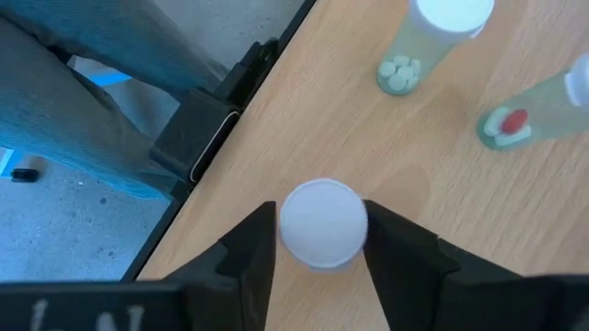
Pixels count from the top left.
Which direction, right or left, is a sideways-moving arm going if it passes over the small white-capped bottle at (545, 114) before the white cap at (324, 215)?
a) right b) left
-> b) left
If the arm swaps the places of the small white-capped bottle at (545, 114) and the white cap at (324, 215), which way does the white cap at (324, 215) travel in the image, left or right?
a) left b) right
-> b) right
